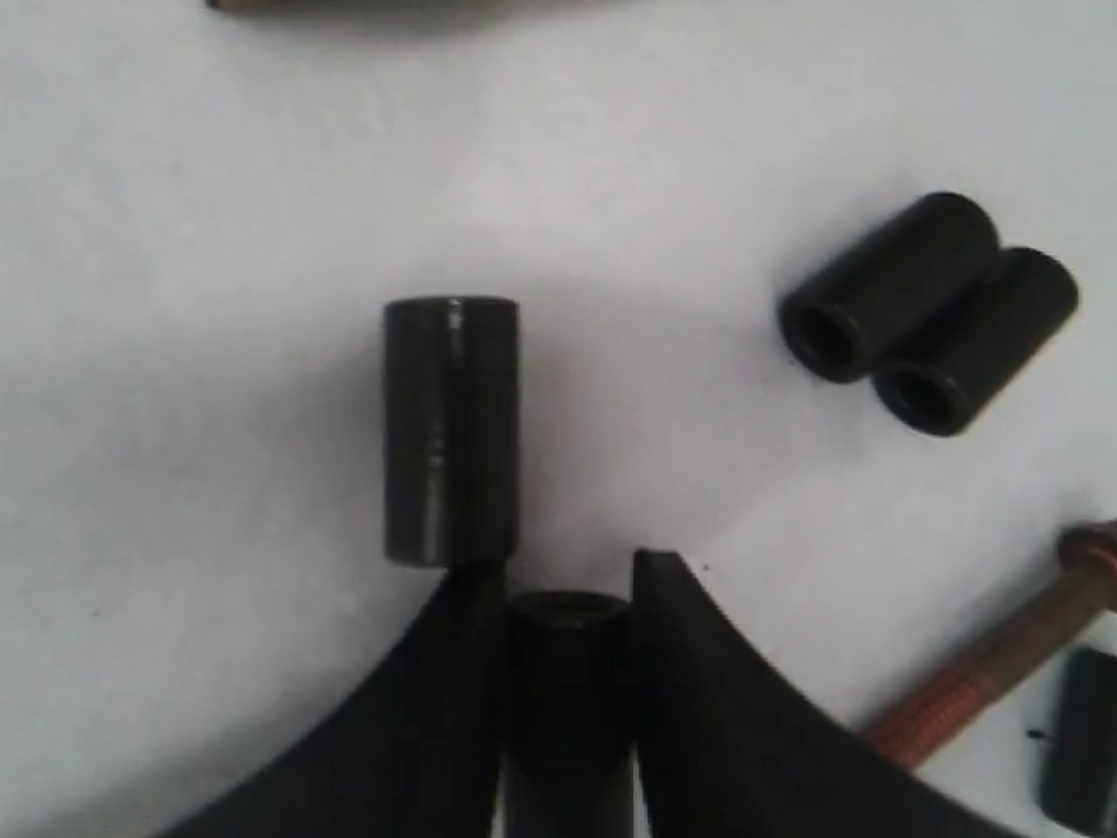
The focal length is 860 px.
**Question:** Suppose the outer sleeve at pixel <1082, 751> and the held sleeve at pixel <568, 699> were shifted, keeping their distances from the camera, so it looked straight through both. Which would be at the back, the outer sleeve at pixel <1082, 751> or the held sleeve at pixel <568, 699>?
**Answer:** The outer sleeve

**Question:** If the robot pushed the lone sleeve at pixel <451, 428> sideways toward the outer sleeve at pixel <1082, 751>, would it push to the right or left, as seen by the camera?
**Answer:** Right

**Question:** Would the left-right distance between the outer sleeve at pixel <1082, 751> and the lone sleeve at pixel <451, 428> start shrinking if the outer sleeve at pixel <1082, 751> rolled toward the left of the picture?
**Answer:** Yes

